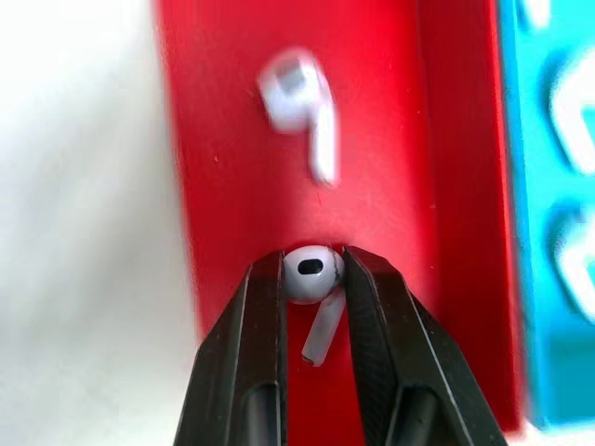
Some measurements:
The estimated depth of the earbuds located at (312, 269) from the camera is 9.0 centimeters.
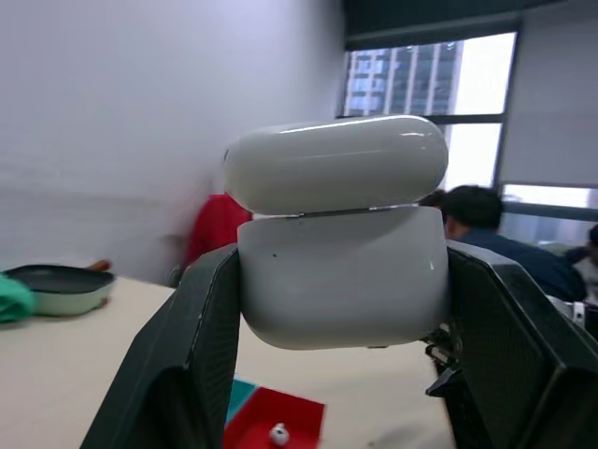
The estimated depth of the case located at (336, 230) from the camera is 8.8 centimeters.
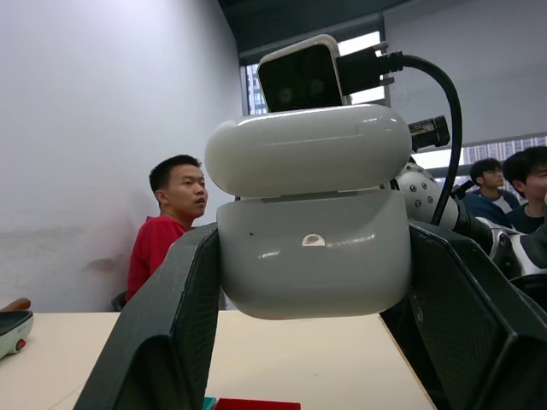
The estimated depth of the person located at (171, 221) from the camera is 106.8 centimeters.
